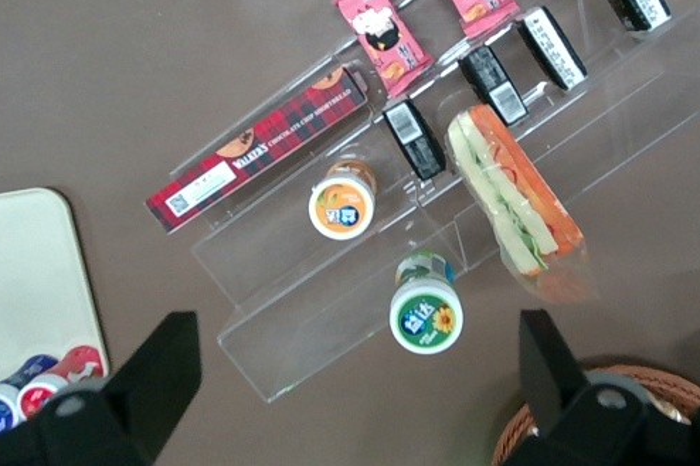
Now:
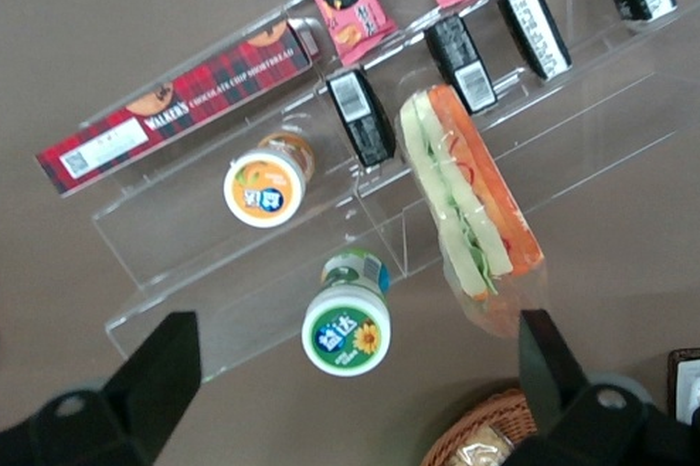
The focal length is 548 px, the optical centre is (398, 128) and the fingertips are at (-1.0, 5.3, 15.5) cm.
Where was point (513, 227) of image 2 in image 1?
[554, 214]
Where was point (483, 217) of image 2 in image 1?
[529, 208]
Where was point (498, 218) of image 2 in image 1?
[541, 208]
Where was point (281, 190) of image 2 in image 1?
[356, 206]
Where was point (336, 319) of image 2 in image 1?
[417, 306]
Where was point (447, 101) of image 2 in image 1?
[486, 117]
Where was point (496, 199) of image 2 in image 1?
[538, 193]
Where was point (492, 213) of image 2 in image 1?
[535, 205]
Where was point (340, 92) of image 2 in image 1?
[395, 120]
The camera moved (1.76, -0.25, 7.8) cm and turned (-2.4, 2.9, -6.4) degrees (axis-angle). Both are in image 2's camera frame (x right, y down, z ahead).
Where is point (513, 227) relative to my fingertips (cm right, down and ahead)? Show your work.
Same point in image 1: (554, 214)
Lens distortion: small
With the camera's turn undone = (554, 214) rotated by (2.4, -2.9, 6.4) degrees = (515, 205)
Parallax in y = 205 - 227 = -22 px
Pixels from centre = 205 - 128 = 77 px
Depth = (focal length * move down - pixels from centre * move ahead) / parallax = (548 * (-0.25) - 77 * 7.8) / (-22) = (-137 - 600.6) / (-22) = -737.6 / (-22) = 33.5 cm
Right of the camera = (x - centre x) * depth / focal length = (513 - 398) * 33.5 / 548 = 7.0 cm
Down from the camera = (y - centre y) * depth / focal length = (227 - 128) * 33.5 / 548 = 6.1 cm
From the fingertips = (right, down, depth) - fingertips = (7.0, 6.1, 33.5) - (-1.0, 5.3, 15.5) = (8.0, 0.8, 18.0) cm
Between the fingers? no
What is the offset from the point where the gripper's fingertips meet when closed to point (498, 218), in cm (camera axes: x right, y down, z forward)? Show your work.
Same point in image 1: (541, 208)
Lens distortion: small
With the camera's turn undone = (541, 208) rotated by (2.4, -2.9, 6.4) degrees = (503, 198)
Parallax in y = 198 - 218 = -20 px
Pixels from centre = 198 - 128 = 70 px
Depth = (focal length * move down - pixels from centre * move ahead) / parallax = (548 * (-0.25) - 70 * 7.8) / (-20) = (-137 - 546) / (-20) = -683 / (-20) = 34.1 cm
Right of the camera = (x - centre x) * depth / focal length = (498 - 398) * 34.1 / 548 = 6.2 cm
Down from the camera = (y - centre y) * depth / focal length = (218 - 128) * 34.1 / 548 = 5.6 cm
From the fingertips = (right, down, depth) - fingertips = (6.2, 5.6, 34.1) - (-1.0, 5.3, 15.5) = (7.2, 0.3, 18.6) cm
Between the fingers? no
